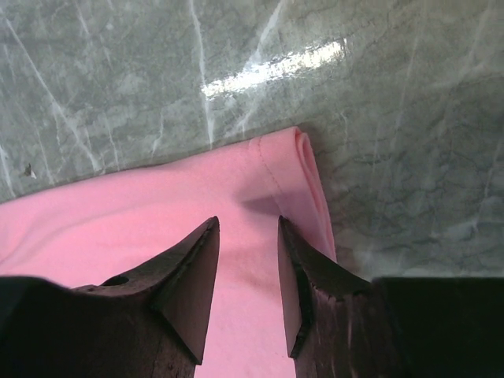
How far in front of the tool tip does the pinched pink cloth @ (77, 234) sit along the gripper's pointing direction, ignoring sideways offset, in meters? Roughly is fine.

0.05 m.

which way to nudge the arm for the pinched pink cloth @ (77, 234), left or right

Left.

